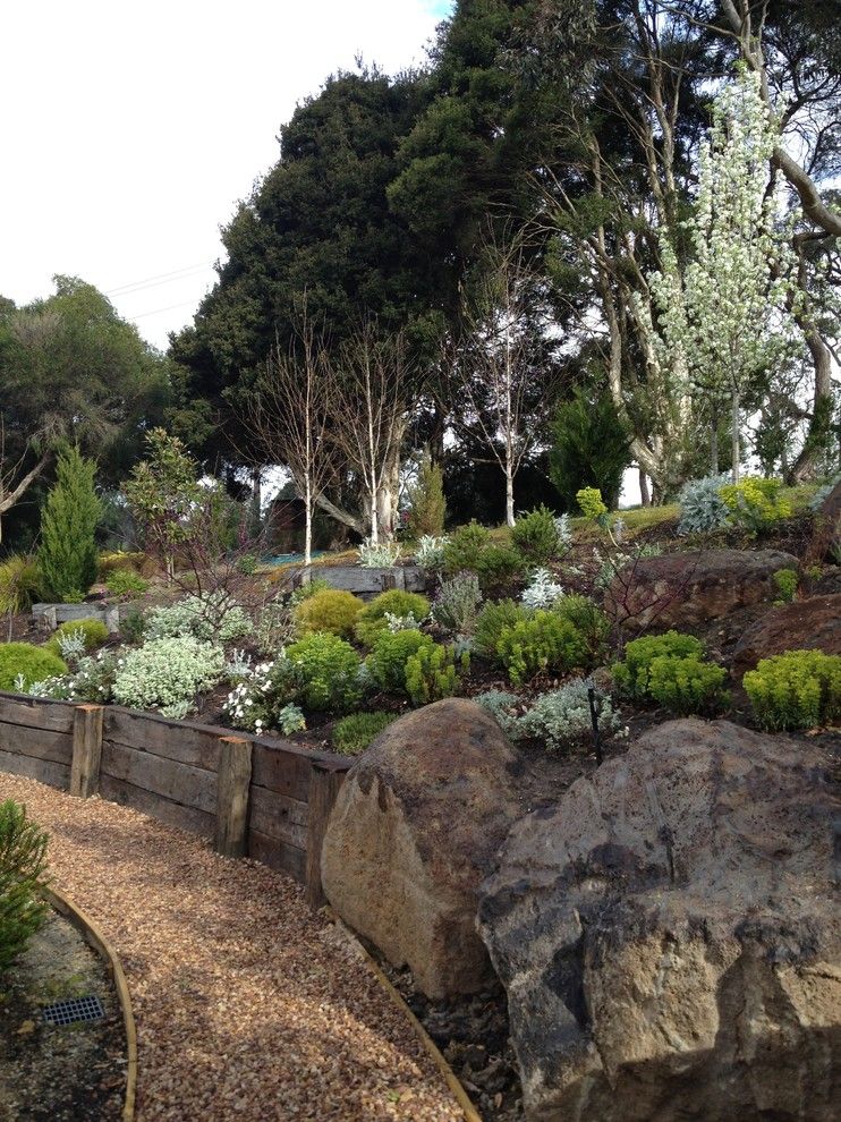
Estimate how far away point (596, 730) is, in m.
4.230
